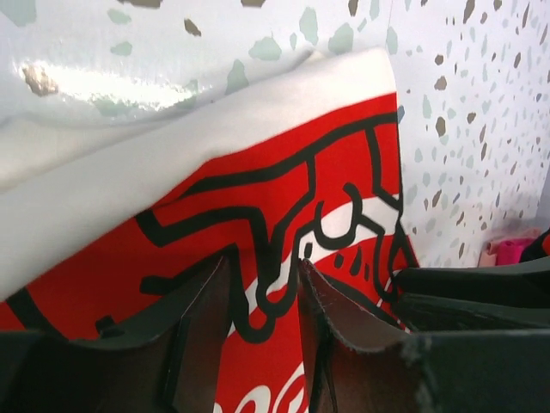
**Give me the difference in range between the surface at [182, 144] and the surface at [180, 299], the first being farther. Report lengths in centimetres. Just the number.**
2.6

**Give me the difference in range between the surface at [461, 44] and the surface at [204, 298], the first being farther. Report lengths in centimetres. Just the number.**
20.1

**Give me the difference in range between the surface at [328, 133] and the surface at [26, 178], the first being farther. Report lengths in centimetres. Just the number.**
5.1

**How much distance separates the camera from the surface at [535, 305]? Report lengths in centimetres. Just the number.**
20.3

